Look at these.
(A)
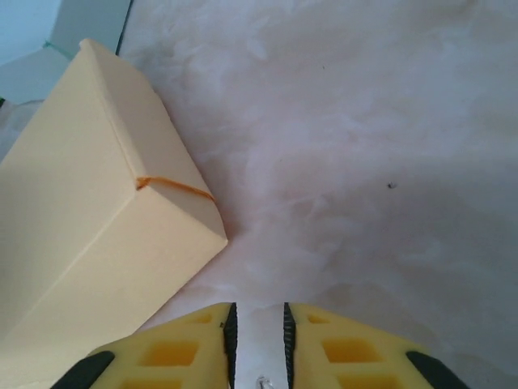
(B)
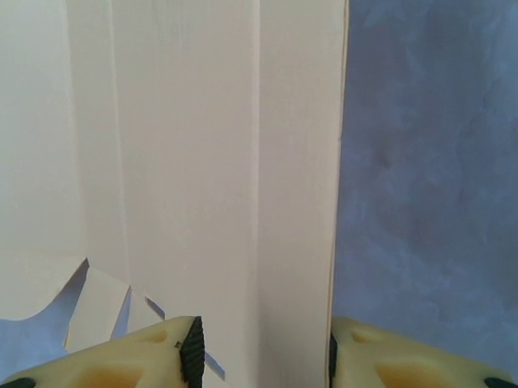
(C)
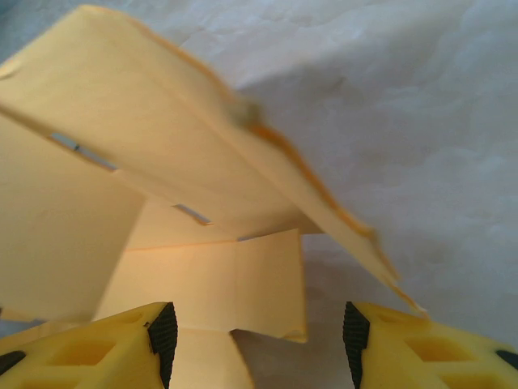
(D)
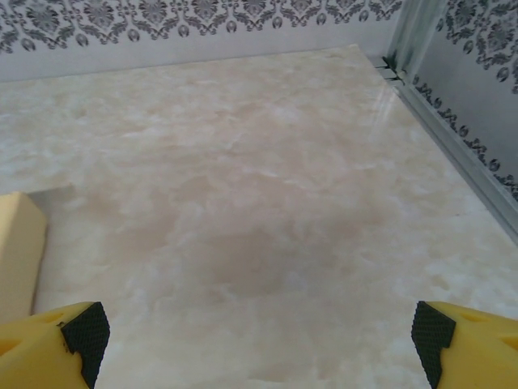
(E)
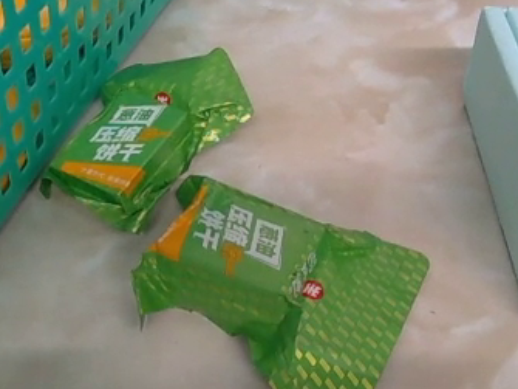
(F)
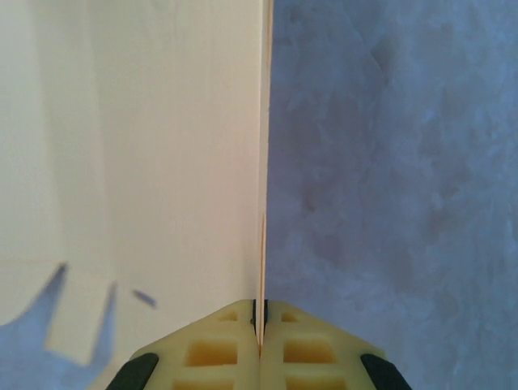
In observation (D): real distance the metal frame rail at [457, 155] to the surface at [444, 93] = 11 cm
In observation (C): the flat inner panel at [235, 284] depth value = 15 cm
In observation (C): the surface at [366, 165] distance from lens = 14 cm
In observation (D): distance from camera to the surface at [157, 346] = 21 cm
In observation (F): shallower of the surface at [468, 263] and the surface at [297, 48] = The surface at [297, 48]
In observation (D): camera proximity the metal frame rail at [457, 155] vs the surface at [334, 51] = The metal frame rail at [457, 155]
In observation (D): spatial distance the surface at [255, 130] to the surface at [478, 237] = 23 cm
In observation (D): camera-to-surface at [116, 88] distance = 38 cm
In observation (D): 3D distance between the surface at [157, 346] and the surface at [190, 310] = 3 cm
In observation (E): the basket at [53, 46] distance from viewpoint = 19 cm
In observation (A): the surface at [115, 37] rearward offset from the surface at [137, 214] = 11 cm
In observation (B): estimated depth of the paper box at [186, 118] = 13 cm
